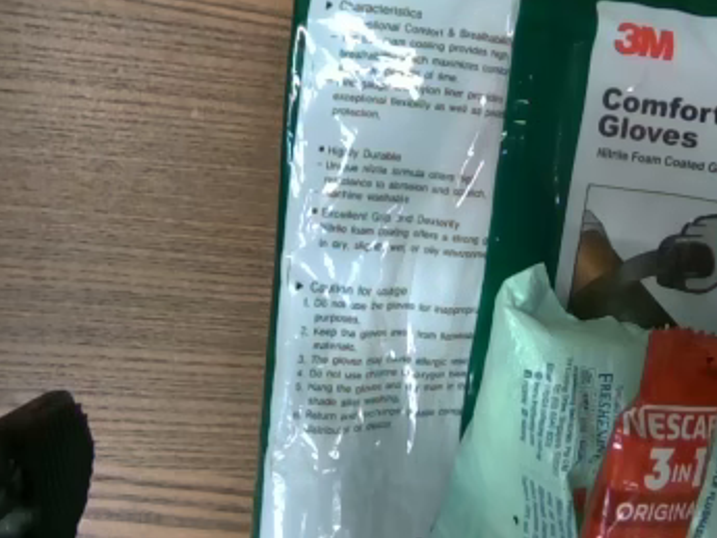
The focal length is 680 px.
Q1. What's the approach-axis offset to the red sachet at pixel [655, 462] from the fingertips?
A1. 24 mm

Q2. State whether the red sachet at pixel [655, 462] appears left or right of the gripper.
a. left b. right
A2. b

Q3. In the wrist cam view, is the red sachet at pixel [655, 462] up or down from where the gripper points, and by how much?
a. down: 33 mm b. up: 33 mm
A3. a

